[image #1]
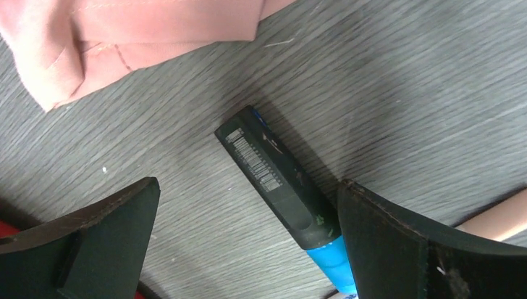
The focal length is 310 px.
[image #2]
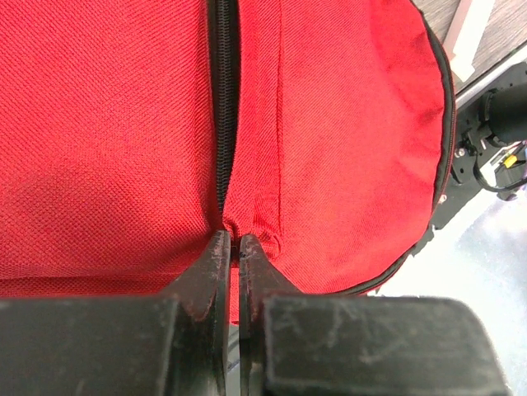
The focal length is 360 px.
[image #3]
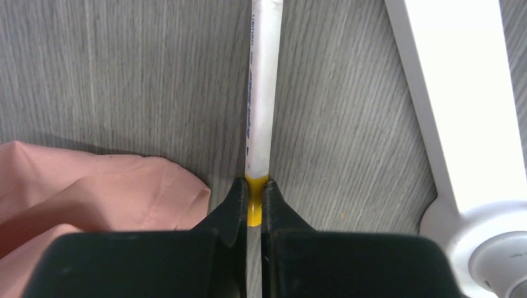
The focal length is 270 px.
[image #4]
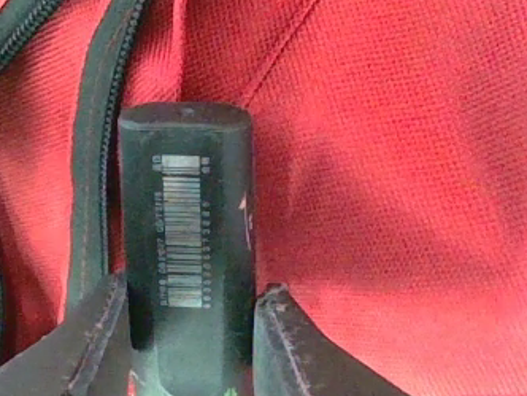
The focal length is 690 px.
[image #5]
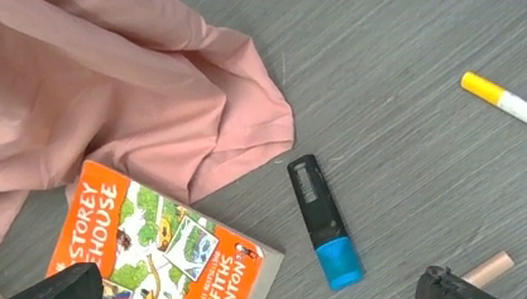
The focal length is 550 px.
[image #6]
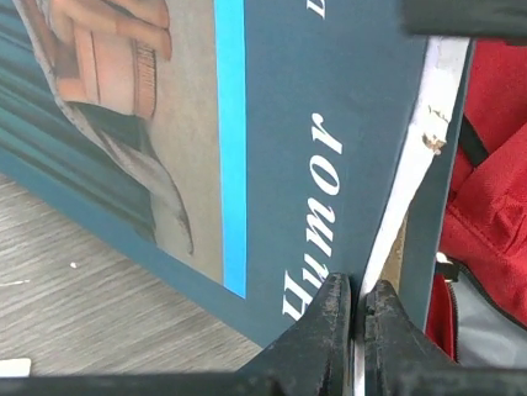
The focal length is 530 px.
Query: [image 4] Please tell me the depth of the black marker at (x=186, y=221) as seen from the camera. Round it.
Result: 5 inches
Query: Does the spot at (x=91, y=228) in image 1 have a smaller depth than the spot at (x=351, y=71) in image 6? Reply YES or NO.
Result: YES
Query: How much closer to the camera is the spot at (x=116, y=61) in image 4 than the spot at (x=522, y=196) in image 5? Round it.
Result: 9 inches
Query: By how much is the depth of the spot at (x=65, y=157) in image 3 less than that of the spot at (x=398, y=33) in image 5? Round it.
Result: 12 inches
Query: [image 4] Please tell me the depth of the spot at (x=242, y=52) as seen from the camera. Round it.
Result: 5 inches
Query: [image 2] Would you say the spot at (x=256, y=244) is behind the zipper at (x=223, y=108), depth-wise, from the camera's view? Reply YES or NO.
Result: NO
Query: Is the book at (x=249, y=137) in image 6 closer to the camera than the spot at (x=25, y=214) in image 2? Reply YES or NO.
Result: NO
